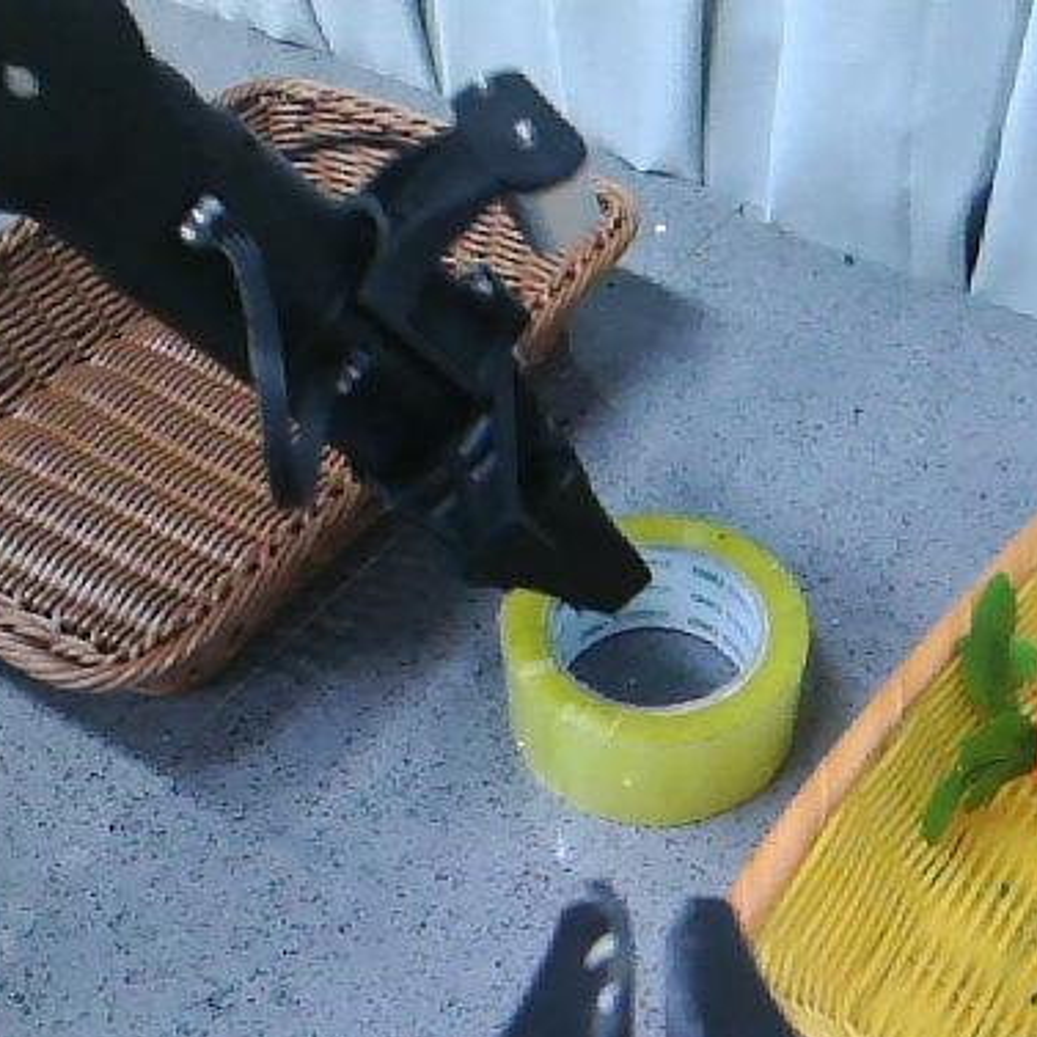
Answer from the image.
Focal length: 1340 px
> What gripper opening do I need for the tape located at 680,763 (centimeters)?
10.4 cm
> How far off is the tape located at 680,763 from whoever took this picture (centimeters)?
45.7 cm
